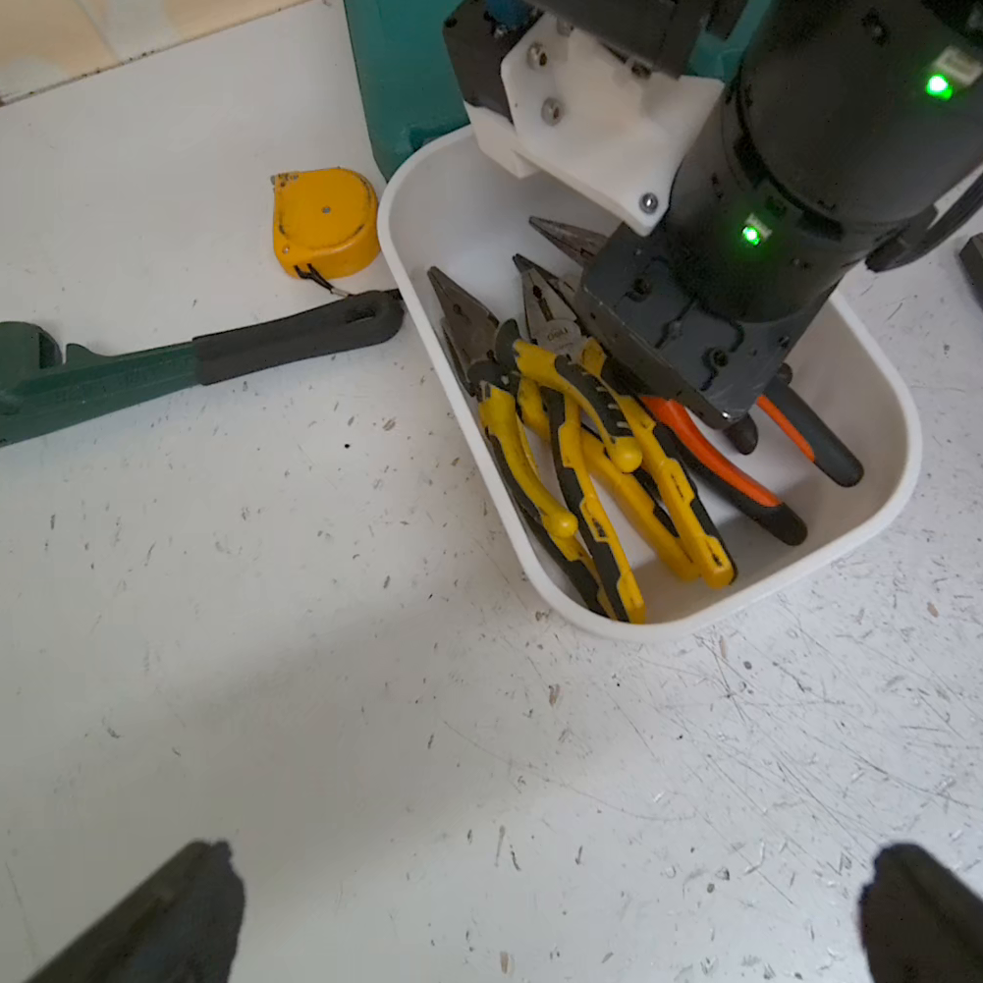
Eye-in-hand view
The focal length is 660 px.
Relative to the end effector, the dark green pipe wrench at (23, 394) falls on the left.
The approach-axis offset between the TCP and the dark green pipe wrench at (23, 394) is 254 millimetres.
